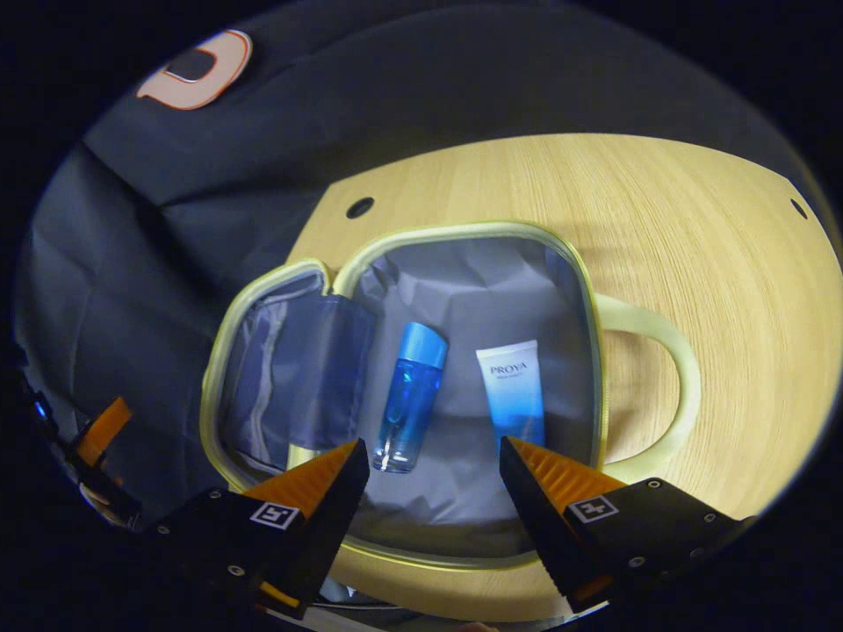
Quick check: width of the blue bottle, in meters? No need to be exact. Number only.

0.04

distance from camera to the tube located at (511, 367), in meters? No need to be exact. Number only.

0.22

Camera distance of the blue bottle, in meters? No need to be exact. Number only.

0.24

